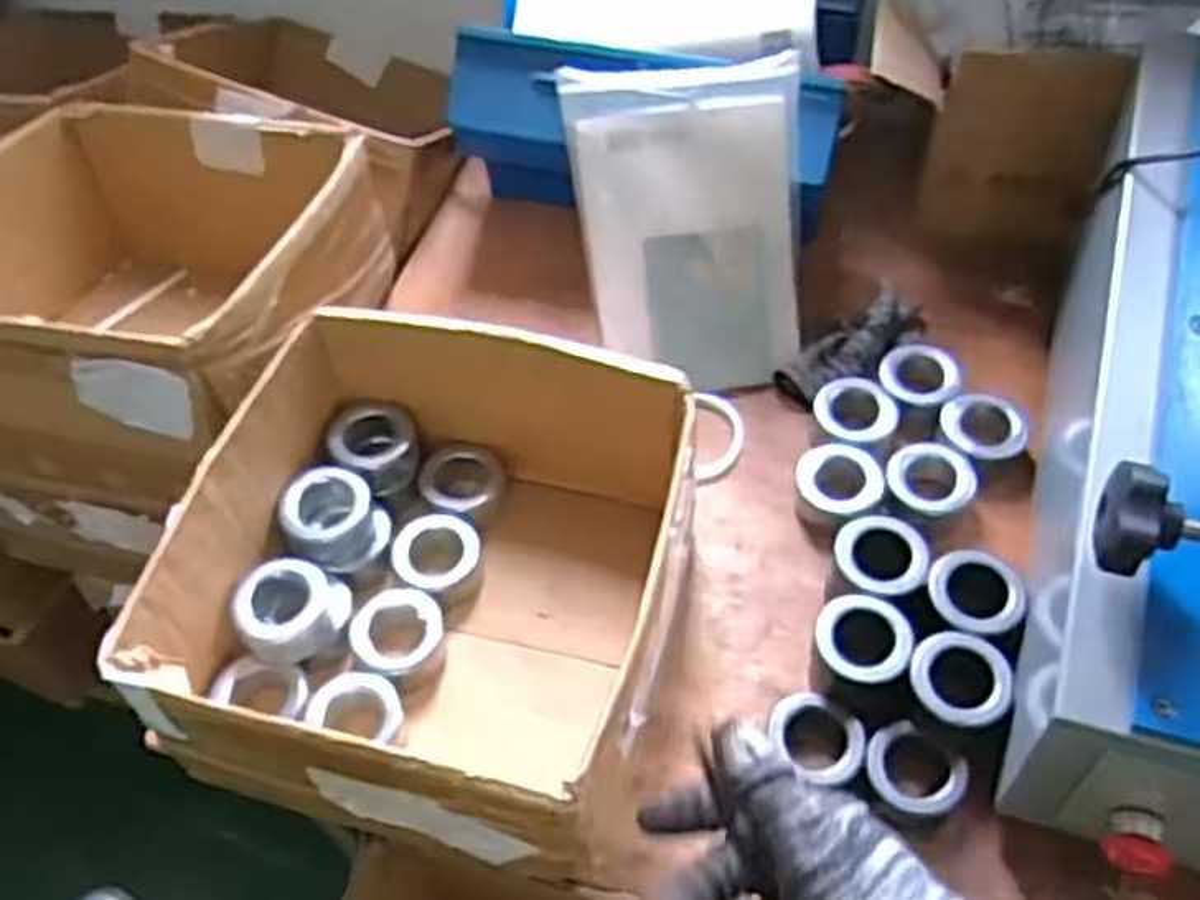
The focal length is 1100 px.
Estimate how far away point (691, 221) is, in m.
0.939
